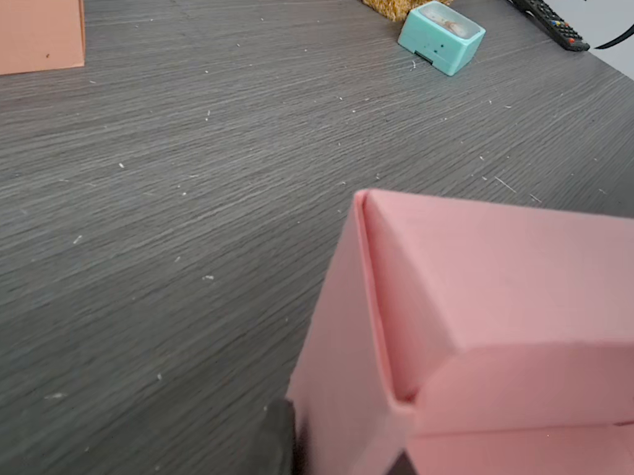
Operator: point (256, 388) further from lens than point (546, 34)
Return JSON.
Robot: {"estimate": false}
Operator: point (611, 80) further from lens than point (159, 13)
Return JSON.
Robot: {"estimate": true}
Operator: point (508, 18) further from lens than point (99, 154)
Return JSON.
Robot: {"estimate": true}
